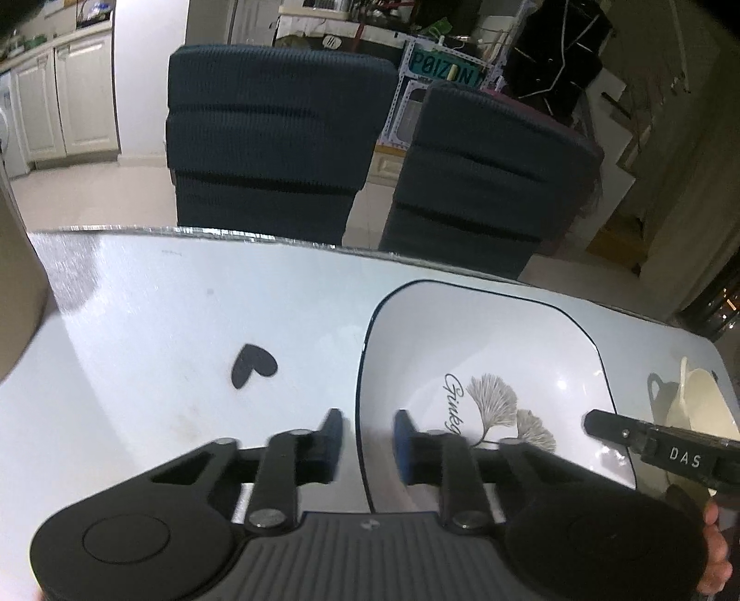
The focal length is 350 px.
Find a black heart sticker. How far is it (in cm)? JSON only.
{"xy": [252, 365], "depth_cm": 19.6}
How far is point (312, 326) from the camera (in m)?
0.223
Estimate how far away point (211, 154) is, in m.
0.503
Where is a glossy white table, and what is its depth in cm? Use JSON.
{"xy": [185, 301], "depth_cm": 20.8}
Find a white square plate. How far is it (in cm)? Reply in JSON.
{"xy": [486, 342], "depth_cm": 22.6}
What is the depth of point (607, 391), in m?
0.200
